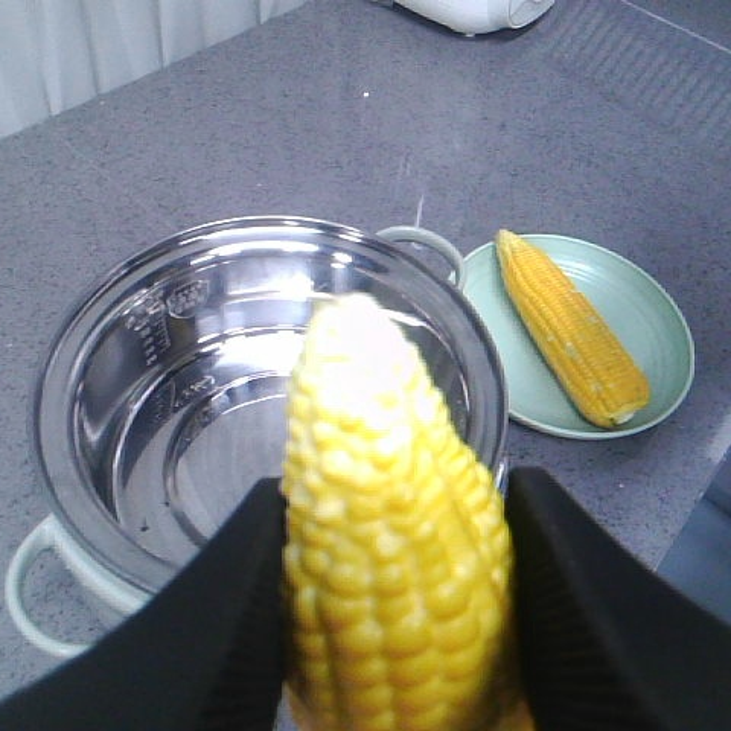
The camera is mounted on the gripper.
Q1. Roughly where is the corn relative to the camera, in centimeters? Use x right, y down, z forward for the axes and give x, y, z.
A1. (14.3, 2.9, 53.4)

